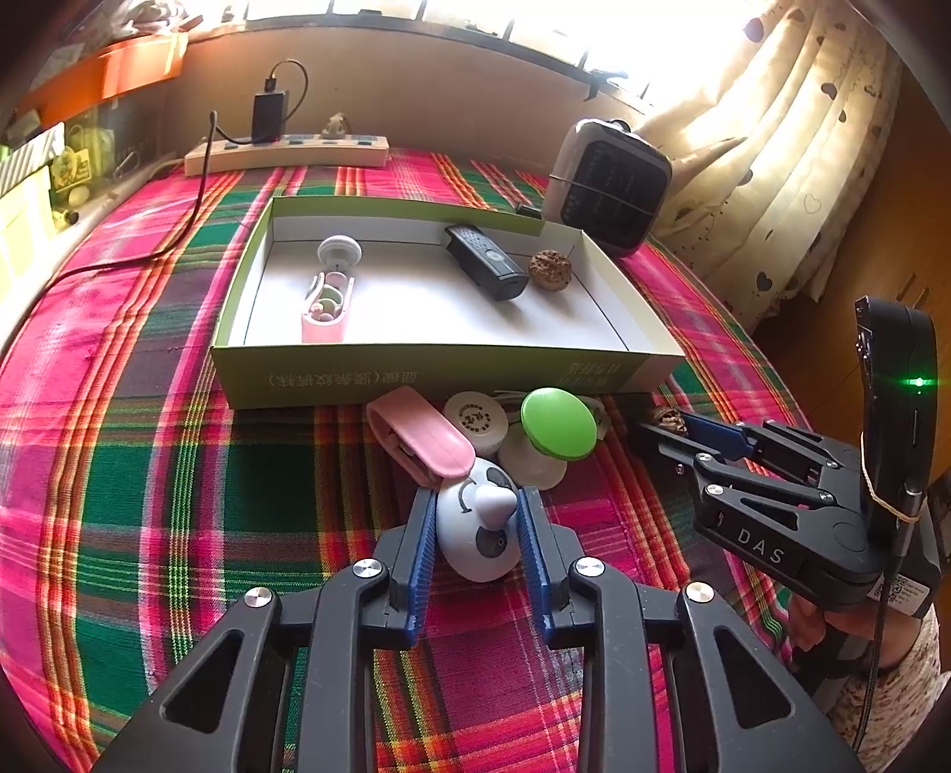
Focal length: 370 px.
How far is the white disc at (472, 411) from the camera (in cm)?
14.4
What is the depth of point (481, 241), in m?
0.226
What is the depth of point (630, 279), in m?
0.328
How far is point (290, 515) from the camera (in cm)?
11.5
